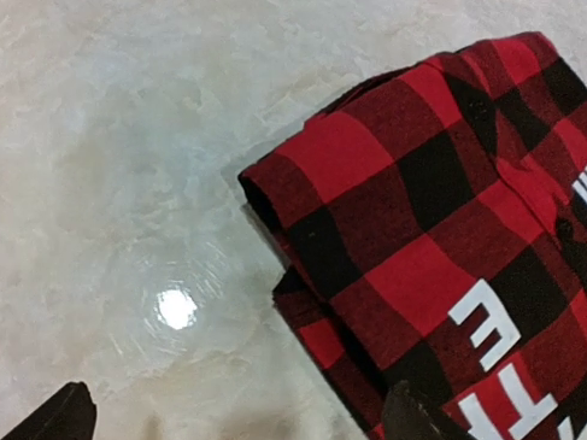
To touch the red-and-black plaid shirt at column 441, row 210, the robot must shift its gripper 0.098 metres to the right, 0.006 metres up and 0.101 metres forward.
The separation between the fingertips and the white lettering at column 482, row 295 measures 0.127 metres.
